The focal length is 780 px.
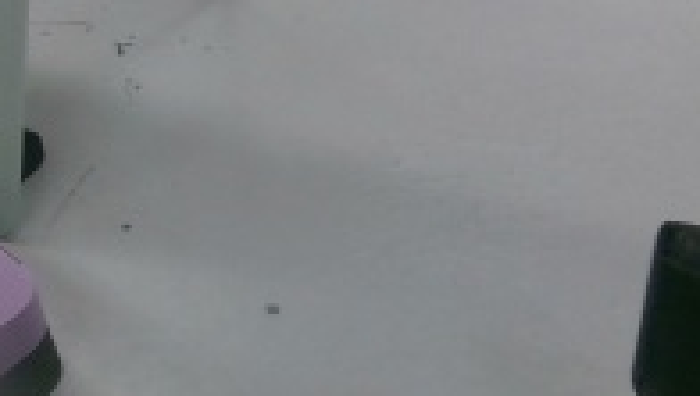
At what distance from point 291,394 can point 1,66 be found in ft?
0.334

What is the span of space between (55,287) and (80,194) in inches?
1.31

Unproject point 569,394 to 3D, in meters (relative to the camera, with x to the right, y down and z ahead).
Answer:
(0.044, 0.041, 0.171)

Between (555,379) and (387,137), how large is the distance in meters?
0.086

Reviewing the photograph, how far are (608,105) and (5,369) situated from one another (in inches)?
7.37

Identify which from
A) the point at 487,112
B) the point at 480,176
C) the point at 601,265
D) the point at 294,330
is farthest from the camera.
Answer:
the point at 487,112

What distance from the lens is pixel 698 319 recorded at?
8.9 centimetres

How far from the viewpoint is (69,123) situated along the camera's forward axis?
226 mm

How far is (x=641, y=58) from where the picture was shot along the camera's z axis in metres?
0.268

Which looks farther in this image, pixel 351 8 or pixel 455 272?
pixel 351 8

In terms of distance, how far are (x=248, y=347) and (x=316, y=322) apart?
0.017 metres

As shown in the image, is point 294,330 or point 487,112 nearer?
point 294,330

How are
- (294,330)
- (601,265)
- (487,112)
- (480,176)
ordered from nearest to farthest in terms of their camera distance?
1. (294,330)
2. (601,265)
3. (480,176)
4. (487,112)

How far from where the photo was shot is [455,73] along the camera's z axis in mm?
257

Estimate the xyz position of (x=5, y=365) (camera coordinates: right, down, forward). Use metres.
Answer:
(-0.069, 0.034, 0.146)

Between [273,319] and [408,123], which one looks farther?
[408,123]

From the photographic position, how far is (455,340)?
178 mm

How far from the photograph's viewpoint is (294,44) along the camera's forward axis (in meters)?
0.265

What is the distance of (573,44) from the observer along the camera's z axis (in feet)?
0.898

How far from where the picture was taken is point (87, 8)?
0.908 feet

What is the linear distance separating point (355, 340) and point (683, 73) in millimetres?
151

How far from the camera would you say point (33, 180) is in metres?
0.206

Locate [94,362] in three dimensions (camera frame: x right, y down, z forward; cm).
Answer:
(-5.7, 3.7, 16.5)
